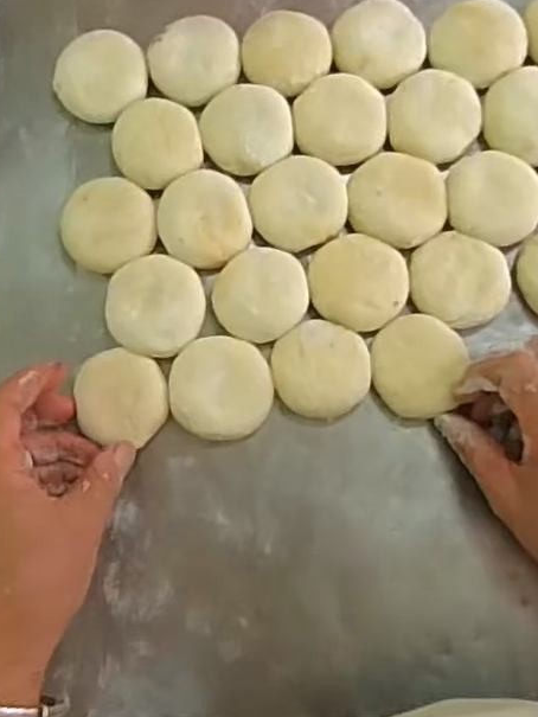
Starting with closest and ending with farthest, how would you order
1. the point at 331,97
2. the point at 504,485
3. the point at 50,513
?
the point at 50,513, the point at 504,485, the point at 331,97

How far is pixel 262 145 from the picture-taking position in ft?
1.499

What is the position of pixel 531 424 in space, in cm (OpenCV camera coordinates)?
(13.4, 3.4, 39.6)

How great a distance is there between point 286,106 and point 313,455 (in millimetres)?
214

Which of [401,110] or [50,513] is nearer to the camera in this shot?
[50,513]

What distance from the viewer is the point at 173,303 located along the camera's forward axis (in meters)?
0.444

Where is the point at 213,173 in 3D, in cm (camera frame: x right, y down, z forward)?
(-3.4, -11.3, 45.6)

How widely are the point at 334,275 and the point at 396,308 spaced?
1.65 inches

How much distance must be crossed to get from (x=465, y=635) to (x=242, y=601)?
13.0 centimetres

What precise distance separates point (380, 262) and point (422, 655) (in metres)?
0.231

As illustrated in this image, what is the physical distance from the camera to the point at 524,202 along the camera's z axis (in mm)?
461

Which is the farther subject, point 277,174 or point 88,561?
point 277,174

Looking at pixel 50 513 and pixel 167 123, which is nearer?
pixel 50 513

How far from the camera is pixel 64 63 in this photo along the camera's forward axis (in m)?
0.468

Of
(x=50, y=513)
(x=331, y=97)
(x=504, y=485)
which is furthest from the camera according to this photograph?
(x=331, y=97)

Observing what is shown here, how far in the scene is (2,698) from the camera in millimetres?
352

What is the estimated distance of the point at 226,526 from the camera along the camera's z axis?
44.9 centimetres

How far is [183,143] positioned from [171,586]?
0.879 feet

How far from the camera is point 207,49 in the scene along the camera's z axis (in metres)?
0.468

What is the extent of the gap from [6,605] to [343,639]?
7.74 inches

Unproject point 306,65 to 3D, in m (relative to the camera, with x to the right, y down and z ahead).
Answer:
(0.023, -0.183, 0.468)

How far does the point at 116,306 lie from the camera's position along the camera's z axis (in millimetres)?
449

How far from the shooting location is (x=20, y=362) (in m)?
0.454
